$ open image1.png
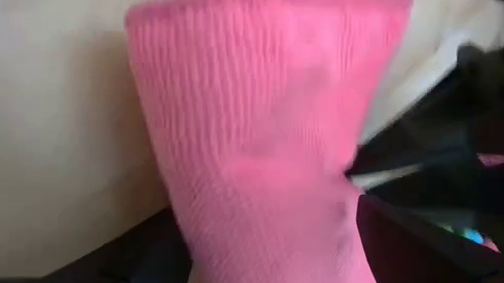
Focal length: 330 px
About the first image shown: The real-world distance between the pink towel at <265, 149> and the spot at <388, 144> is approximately 8.7cm.
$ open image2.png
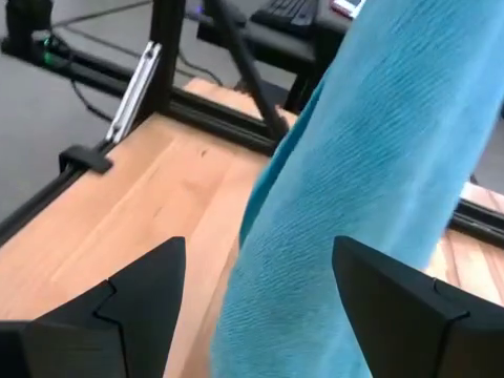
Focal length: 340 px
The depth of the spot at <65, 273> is 29.5cm.
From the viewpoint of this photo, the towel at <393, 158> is 12.9cm away.
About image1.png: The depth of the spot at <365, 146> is 15.7cm.
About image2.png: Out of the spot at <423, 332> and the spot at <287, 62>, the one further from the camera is the spot at <287, 62>.
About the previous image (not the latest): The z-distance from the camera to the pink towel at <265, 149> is 8.7cm.
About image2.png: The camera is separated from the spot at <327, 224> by 13.7cm.
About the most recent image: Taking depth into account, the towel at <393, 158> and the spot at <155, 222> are 29.4cm apart.
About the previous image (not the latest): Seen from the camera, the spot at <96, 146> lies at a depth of 8.5cm.
